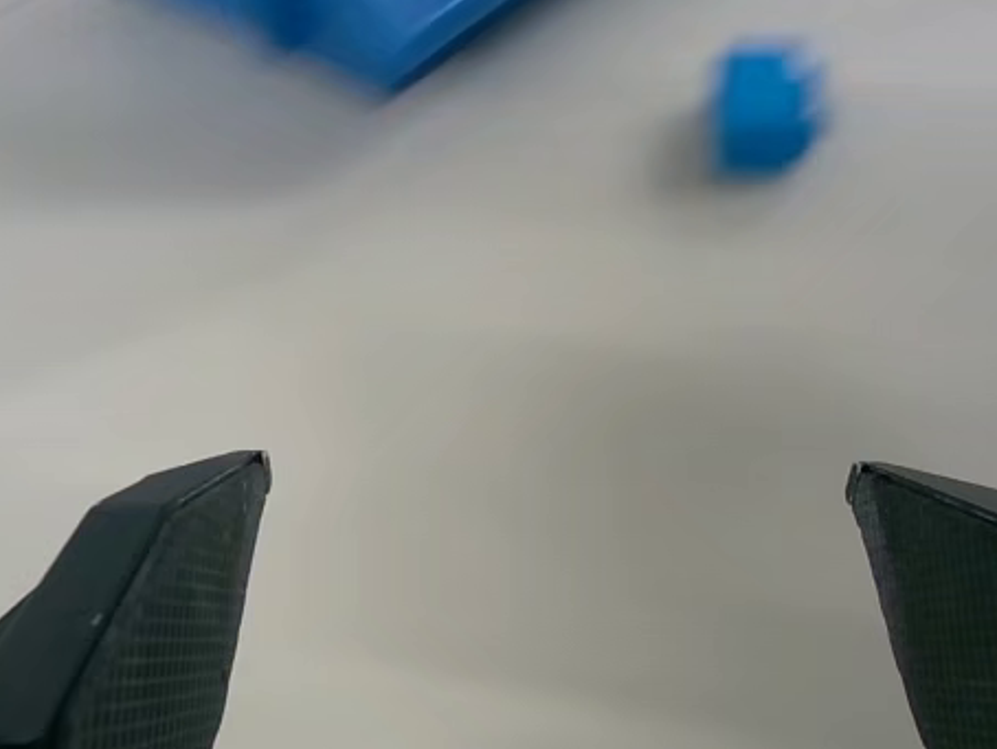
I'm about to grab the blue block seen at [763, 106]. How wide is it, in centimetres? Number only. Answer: 2.5
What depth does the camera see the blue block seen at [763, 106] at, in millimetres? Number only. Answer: 192
